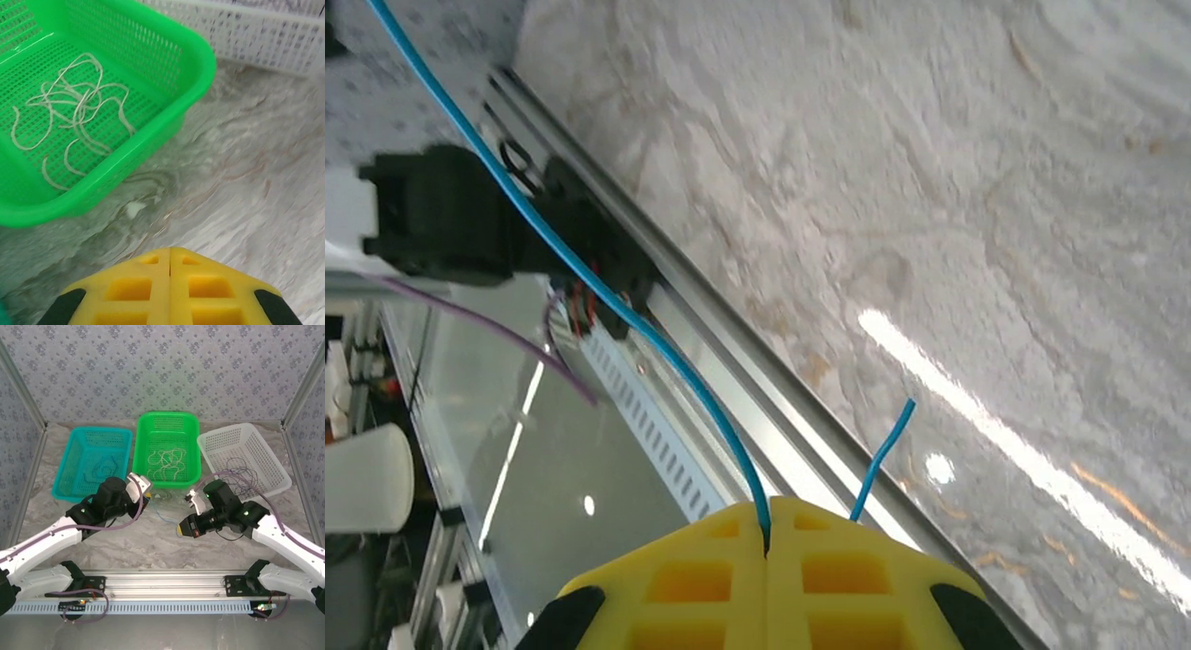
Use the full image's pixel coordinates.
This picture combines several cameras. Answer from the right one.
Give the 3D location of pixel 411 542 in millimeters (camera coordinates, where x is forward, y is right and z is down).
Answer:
(2940, -1962, 1218)

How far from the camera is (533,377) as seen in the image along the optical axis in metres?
0.538

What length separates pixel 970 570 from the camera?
0.227 meters

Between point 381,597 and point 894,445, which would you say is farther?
point 381,597

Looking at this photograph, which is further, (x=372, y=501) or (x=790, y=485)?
(x=372, y=501)

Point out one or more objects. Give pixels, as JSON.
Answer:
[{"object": "thin blue cable", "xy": [597, 290]}]

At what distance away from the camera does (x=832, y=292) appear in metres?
0.275

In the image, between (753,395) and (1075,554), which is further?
(753,395)

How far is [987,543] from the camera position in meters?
0.221

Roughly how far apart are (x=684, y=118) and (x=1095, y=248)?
0.265 meters

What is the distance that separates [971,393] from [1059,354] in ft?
0.127

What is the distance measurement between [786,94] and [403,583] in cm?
343.1

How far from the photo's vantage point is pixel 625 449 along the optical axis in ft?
1.379

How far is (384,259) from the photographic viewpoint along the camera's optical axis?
0.324m

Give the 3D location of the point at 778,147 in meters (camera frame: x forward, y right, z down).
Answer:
(0.299, 0.010, -0.101)

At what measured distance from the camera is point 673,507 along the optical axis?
0.378 m

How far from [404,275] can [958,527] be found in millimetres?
372

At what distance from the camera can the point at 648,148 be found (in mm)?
386
